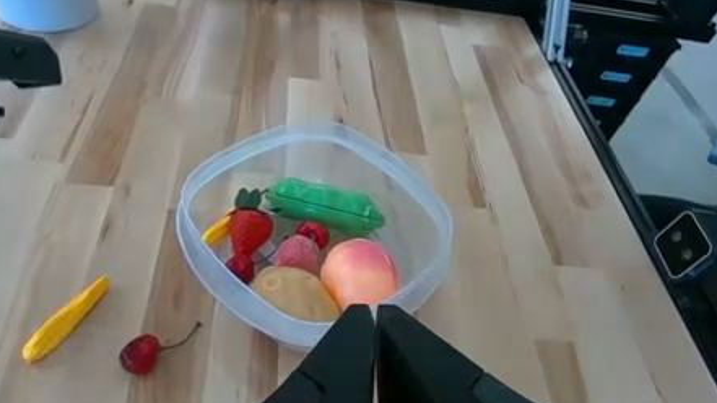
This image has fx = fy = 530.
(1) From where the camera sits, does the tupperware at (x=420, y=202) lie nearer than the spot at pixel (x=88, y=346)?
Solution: No.
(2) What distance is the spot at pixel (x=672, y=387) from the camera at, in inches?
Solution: About 14.7 in.
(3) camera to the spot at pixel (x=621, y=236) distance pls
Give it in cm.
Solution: That's 47.3 cm.
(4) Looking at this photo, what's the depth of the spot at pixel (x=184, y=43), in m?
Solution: 0.551 m.
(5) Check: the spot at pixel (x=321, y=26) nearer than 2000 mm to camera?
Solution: Yes.
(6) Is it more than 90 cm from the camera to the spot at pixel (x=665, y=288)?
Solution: No.
